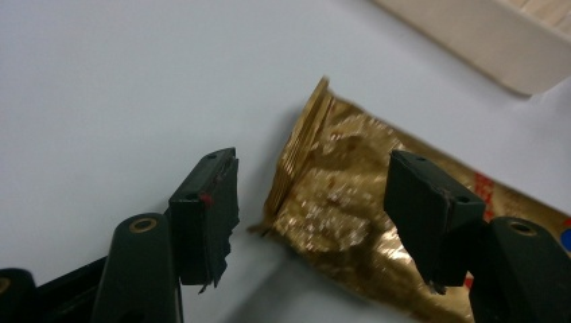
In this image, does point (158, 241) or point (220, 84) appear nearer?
point (158, 241)

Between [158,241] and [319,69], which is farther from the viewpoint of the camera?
[319,69]

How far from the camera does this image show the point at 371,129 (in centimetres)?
12.8

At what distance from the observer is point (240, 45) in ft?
0.631

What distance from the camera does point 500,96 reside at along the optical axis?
0.745ft

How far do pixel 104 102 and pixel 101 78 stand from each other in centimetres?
1.8

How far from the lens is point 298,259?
12.2 centimetres

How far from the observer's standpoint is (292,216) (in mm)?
104

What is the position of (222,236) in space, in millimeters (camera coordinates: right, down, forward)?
(-17, 21, 81)

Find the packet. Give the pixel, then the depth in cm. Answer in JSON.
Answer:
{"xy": [337, 202], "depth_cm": 10.9}

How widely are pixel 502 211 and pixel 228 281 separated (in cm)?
10.8

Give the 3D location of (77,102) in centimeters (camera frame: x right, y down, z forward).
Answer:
(-10.0, -2.8, 14.0)

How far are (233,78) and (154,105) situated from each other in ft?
0.158

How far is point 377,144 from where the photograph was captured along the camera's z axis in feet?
0.412

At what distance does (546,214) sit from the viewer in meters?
0.116

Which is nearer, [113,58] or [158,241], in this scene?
[158,241]

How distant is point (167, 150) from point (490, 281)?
128 millimetres

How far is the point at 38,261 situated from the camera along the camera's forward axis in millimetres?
101
